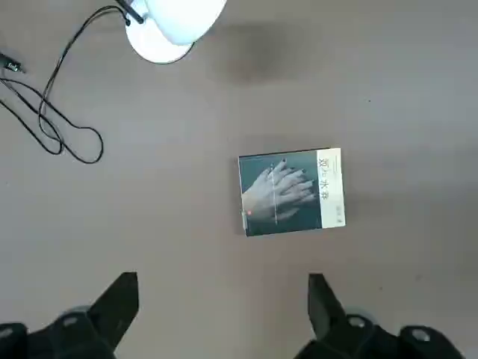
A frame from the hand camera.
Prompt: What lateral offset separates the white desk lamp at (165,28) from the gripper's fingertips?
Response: 8.0 cm to the left.

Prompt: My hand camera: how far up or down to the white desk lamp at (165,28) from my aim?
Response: 20.4 cm up.

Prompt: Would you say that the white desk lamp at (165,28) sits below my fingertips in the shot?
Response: No.

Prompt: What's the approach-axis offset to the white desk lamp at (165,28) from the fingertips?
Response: ~19.7 cm.

